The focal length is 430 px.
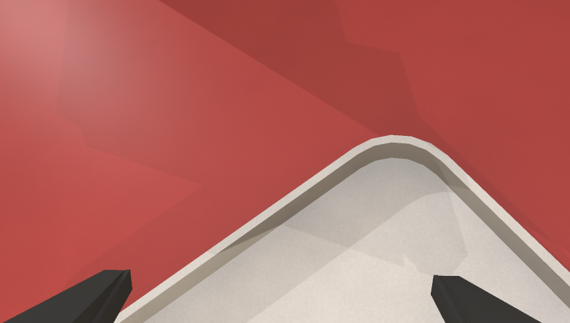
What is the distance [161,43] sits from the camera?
8.31 inches

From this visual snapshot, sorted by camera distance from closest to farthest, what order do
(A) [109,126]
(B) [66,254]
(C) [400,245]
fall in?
(C) [400,245], (B) [66,254], (A) [109,126]

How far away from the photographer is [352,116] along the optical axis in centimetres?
17.0

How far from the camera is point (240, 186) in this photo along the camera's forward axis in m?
0.166

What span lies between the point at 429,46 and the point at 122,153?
0.452 feet

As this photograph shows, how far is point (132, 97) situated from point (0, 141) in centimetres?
6.8

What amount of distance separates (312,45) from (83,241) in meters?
0.126

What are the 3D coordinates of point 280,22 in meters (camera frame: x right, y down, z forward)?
(-0.002, -0.065, 0.200)

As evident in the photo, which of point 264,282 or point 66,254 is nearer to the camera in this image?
point 264,282

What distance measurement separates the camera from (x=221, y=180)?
0.556 feet

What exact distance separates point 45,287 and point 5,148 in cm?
7.7

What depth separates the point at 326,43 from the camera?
189 millimetres

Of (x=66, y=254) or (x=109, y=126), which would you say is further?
(x=109, y=126)

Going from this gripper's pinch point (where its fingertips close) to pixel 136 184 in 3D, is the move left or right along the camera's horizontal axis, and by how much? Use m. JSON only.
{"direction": "left", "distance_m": 0.061}

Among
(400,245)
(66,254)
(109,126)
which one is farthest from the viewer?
(109,126)

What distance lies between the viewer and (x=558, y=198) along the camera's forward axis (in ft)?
0.459

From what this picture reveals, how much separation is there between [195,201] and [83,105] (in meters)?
0.082

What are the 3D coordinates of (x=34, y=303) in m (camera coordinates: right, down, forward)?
(-0.095, 0.054, 0.163)

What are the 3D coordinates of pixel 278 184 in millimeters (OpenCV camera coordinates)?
(-2, 9, 163)

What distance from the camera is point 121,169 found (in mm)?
182

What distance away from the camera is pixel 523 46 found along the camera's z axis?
168mm

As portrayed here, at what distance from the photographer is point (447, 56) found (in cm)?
17.3

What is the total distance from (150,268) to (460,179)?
0.113m

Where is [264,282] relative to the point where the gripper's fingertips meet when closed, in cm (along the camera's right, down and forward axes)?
(-0.6, 0.5, 1.7)

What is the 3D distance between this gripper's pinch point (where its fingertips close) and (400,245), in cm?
4.2
